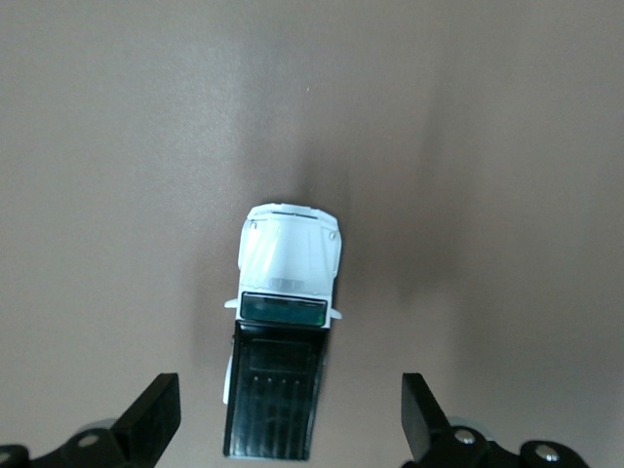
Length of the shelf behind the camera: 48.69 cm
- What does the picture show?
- A white and black toy vehicle sits on a plain greyish-beige surface, with two black gripper fingers at the bottom edge.
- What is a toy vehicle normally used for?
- It is normally used for children's play or as a collectible.
- For the log: distance between the point at (196, 318) and the point at (522, 251)? A rough figure will do. Spell it out.
- one hundred ninety-two millimetres
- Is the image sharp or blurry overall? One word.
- Blurry
- The jeep at (285, 292) or the point at (566, 184), which one's closer?
- the jeep at (285, 292)
- depth from camera for the point at (505, 58)
A rough figure will do. Spell it out.
- one hundred ninety-nine millimetres
- How much is the distance from the jeep at (285, 292) to the point at (129, 333)? A rough figure will do. Spell it out.
- one hundred one millimetres
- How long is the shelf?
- The shelf is 48.69 cm long.
